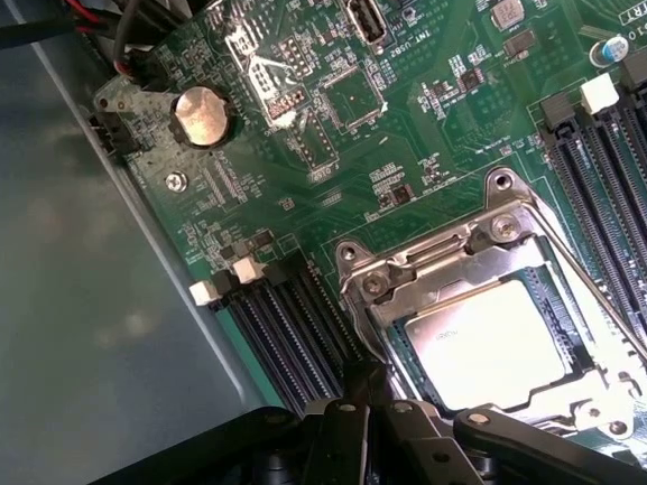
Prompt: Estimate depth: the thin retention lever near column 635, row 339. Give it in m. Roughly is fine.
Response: around 0.11 meters

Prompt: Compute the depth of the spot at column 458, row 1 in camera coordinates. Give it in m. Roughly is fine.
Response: around 0.13 meters

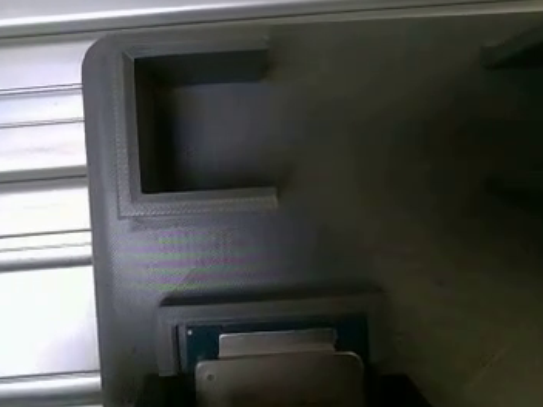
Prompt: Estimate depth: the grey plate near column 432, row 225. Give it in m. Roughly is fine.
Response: around 0.16 meters

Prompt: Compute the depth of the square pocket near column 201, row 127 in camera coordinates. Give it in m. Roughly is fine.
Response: around 0.16 meters

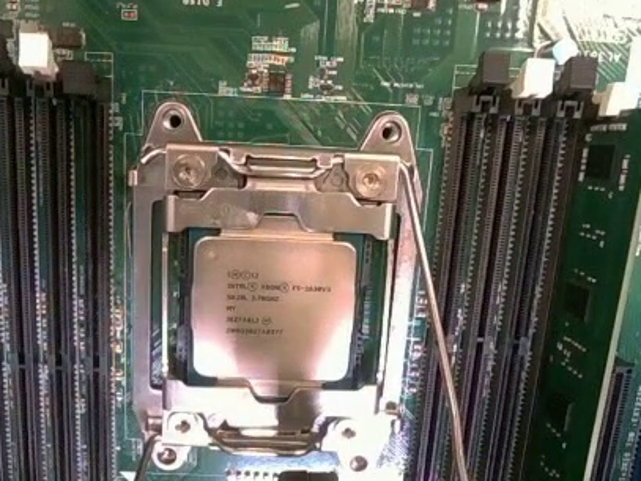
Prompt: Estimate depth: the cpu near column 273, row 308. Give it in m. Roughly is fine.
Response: around 0.16 meters

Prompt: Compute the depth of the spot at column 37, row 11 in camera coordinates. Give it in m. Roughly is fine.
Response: around 0.15 meters

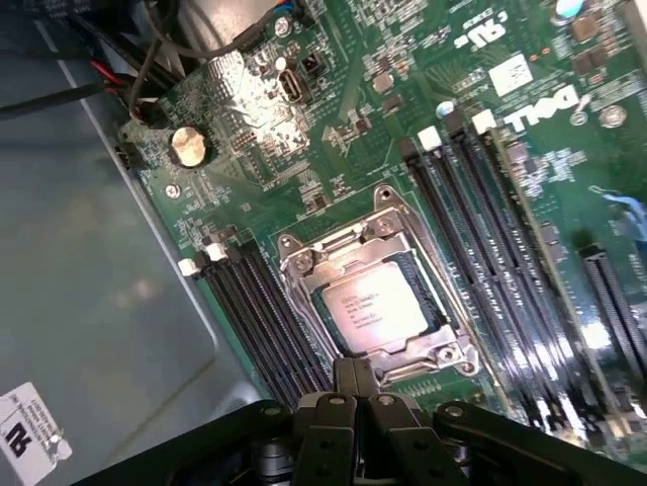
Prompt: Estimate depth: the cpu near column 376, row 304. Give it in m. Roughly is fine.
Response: around 0.19 meters

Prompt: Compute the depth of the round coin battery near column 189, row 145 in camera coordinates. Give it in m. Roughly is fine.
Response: around 0.20 meters

